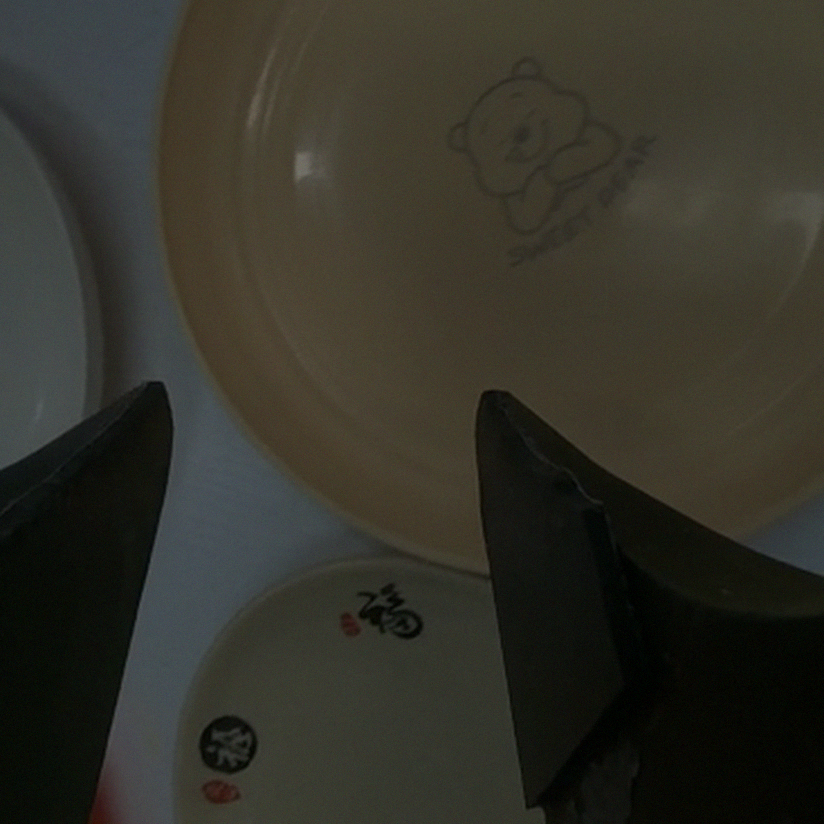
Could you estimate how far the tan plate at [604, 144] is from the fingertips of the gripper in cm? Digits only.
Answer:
10.7
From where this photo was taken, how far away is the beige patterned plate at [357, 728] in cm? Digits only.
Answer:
24.1
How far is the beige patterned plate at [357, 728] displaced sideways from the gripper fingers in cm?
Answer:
right 0.7
